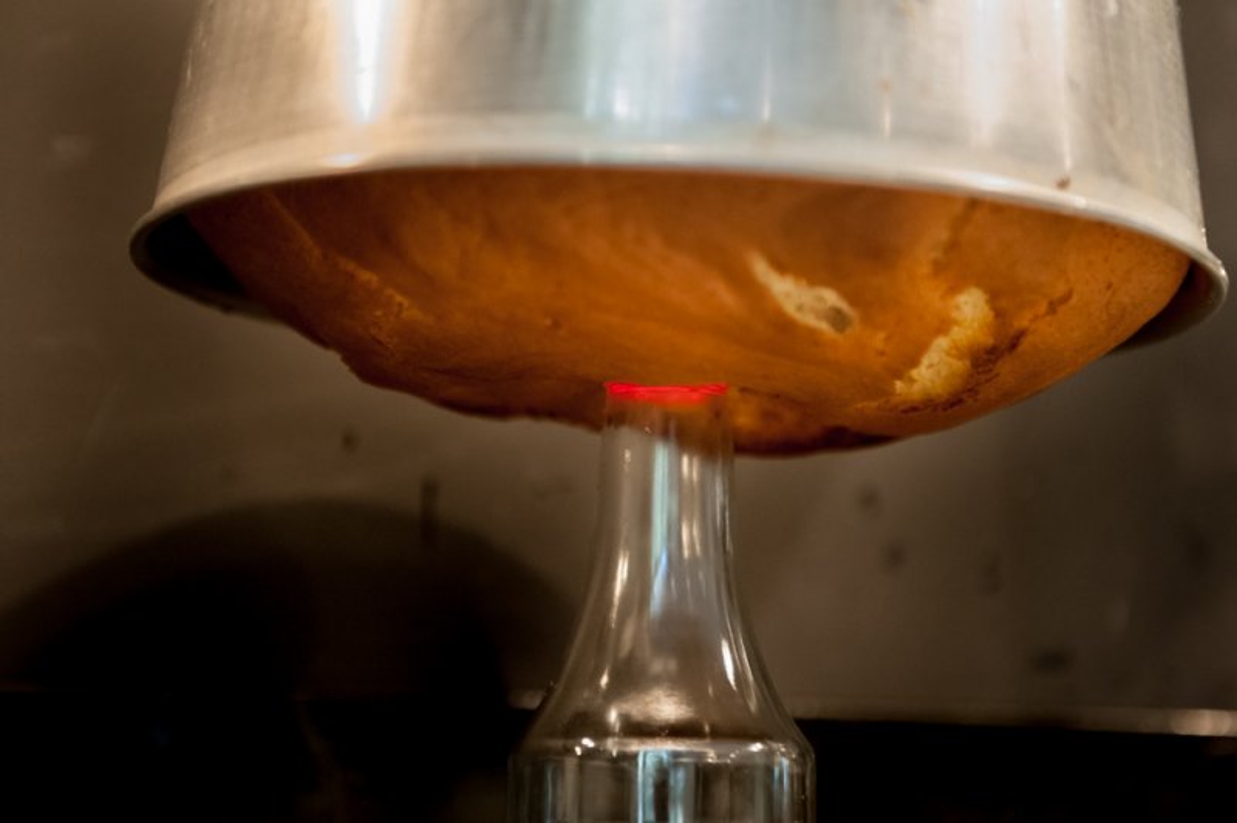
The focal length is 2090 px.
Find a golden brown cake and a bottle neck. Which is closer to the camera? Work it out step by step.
Golden brown cake: at (693, 293), depth: about 43.7 cm
Bottle neck: at (664, 583), depth: about 51.8 cm
Compare the depths: 43.7 < 51.8
Answer: golden brown cake
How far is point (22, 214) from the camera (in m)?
0.622
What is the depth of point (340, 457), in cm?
64.1
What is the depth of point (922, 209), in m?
0.425
